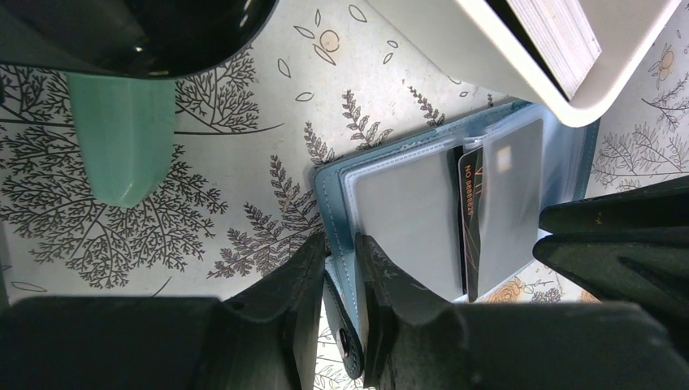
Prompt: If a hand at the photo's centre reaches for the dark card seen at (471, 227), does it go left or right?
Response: Right.

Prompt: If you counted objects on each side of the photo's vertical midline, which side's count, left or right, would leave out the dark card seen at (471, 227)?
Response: Left.

